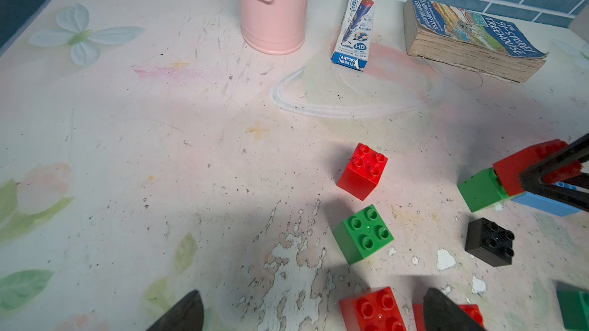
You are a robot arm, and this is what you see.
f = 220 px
From the camera's view, compared with the green square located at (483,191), is the small green brick located at (363,235) right or left?
Left
Does pushing the gripper 0.2 m ahead make its fingertips overshoot the green square? Write 1 for yes and 0 for no.
1
